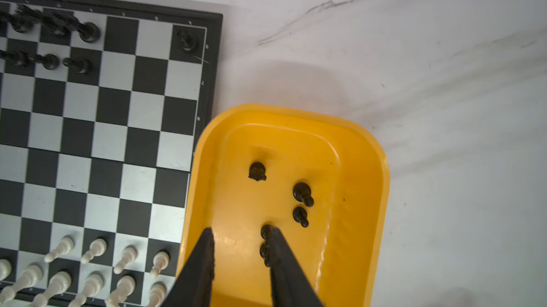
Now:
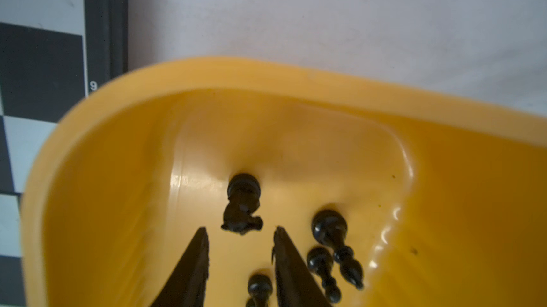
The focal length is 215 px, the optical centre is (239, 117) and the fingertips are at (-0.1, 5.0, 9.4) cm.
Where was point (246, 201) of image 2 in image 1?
[259, 168]
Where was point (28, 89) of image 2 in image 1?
[173, 120]
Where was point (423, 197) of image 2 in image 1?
[344, 171]
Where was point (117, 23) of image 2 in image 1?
[210, 96]
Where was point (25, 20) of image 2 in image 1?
[177, 95]
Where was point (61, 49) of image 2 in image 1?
[189, 105]
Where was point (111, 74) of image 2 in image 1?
[206, 116]
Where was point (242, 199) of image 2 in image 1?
[257, 167]
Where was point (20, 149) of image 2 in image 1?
[163, 146]
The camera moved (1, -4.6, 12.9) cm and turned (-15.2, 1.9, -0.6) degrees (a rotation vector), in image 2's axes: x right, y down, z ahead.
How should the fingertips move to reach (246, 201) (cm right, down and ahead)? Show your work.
In image 1: (259, 168)
Lens distortion: small
Corrected for the turn = (259, 168) rotated by (15.2, -1.9, 0.6) degrees = (251, 110)
Shift in y = 110 − 201 = -91 px
Pixels from centre = 110 − 117 = -7 px
Depth = (focal length × move down − pixels from centre × move ahead) / shift = (215 × (-4.6) − (-7) × 12.9) / (-91) = (-989 − (-90.3)) / (-91) = -898.7 / (-91) = 9.9 cm
Right of the camera ≈ 0.3 cm
Down from the camera ≈ 3.6 cm
Offset = (right, down, depth) − fingertips = (0.3, 3.6, 9.9) − (-0.1, 5.0, 9.4) = (0.4, -1.4, 0.5) cm
Between the fingers? maybe
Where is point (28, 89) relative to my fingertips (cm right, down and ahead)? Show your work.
In image 1: (173, 120)
Lens distortion: small
Corrected for the turn = (173, 120) rotated by (15.2, -1.9, 0.6) degrees = (163, 61)
Shift in x = 163 − 28 = 135 px
Pixels from centre = 163 − 239 = -76 px
Depth = (focal length × move right − pixels from centre × move ahead) / shift = (215 × 1 − (-76) × 12.9) / 135 = (215 − (-980.4)) / 135 = 1195.4 / 135 = 8.9 cm
Right of the camera = (x − centre x) × depth / focal length = (28 − 239) × 8.9 / 215 = -8.7 cm
Down from the camera = (y − centre y) × depth / focal length = (89 − 117) × 8.9 / 215 = -1.2 cm
Offset = (right, down, depth) − fingertips = (-8.7, -1.2, 8.9) − (-0.1, 5.0, 9.4) = (-8.6, -6.2, -0.5) cm
Between the fingers? no
